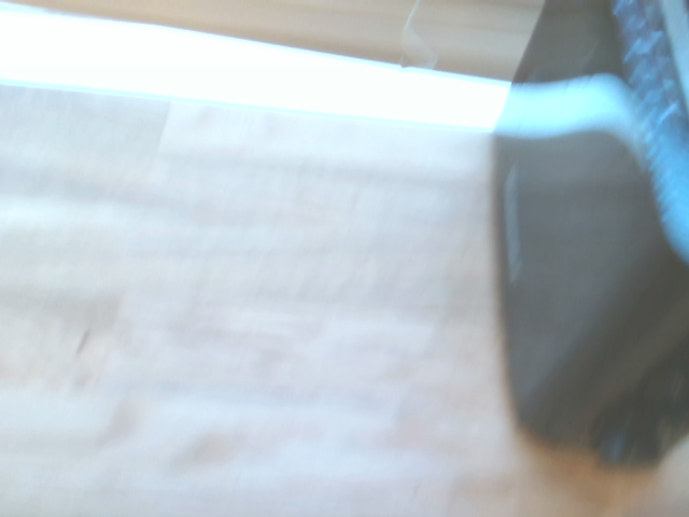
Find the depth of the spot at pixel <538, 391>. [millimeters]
Roughly 287 millimeters.
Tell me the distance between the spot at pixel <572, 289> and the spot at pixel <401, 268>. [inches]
Roughly 4.2 inches.
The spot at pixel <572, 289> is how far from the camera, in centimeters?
Roughly 26.3 centimeters.
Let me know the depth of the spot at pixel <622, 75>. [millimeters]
Roughly 238 millimeters.
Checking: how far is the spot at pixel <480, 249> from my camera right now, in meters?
Roughly 0.364 meters.
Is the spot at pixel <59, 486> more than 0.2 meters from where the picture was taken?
Yes.
